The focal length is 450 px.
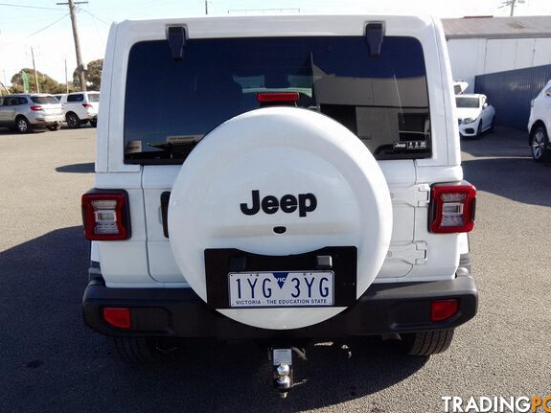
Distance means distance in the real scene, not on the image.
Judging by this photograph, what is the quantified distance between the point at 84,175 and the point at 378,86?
9.06 m

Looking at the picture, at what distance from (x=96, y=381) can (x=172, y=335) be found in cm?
93

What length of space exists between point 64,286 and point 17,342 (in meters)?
0.97

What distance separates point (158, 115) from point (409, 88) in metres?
1.26

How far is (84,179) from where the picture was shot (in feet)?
31.1

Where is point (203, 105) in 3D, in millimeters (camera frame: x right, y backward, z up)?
(-361, -2254, 505)

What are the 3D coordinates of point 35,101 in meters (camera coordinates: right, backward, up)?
(-11.31, -21.32, 4.98)

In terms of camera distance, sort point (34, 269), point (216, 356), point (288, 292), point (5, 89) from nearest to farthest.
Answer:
point (288, 292), point (216, 356), point (34, 269), point (5, 89)

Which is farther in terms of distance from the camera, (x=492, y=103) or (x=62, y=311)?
(x=492, y=103)

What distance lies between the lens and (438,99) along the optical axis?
2209 millimetres

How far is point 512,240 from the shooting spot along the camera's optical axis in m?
5.28

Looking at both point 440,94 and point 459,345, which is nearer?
point 440,94

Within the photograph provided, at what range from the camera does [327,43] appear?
7.28 ft

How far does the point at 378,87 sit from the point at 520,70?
1938cm

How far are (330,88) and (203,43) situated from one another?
0.67 m

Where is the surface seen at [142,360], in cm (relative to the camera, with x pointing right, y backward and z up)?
(-85, -288, -99)

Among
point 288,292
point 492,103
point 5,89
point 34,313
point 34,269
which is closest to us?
point 288,292

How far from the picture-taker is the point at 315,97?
2252 mm

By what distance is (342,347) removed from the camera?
3099mm

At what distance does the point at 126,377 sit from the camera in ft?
9.40

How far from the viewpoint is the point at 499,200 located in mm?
7215

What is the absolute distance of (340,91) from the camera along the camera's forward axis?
224 centimetres

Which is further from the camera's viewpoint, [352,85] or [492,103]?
[492,103]
